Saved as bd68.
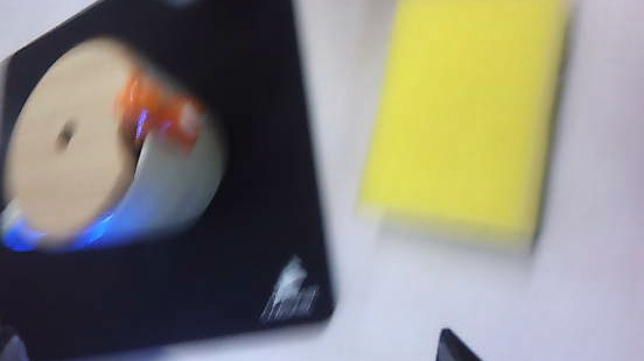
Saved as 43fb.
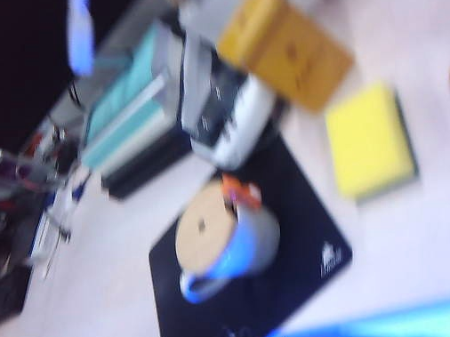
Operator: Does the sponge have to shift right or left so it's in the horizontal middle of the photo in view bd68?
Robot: left
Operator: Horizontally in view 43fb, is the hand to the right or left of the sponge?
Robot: left
